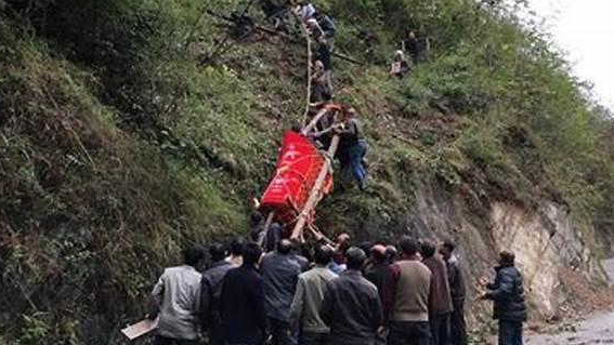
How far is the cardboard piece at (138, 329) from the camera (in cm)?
733.6
